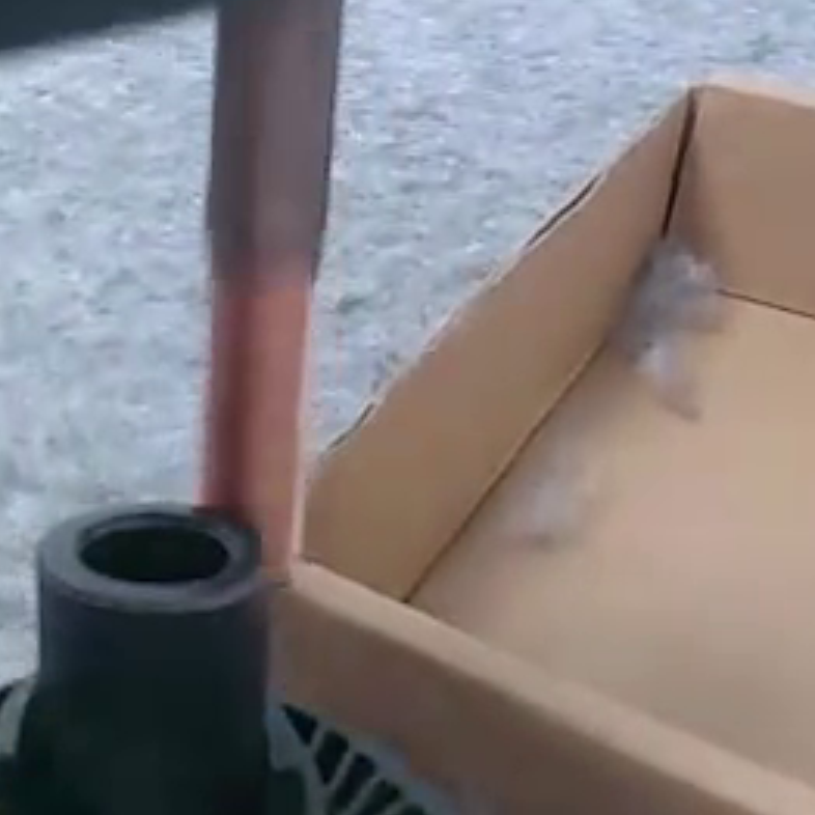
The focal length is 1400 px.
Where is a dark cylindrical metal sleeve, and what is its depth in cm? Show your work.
Position in the image: (144, 717)
Edges: (23, 741), (265, 741)
Span in the image = 265 - 23 = 242 px
Real span ≈ 1.9 cm
Depth = focal length · real span / span in the image = 1400 · 1.9 / 242 = 11.0 cm
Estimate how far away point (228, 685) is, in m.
0.107
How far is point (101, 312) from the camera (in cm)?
27.6
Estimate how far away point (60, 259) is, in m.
0.292
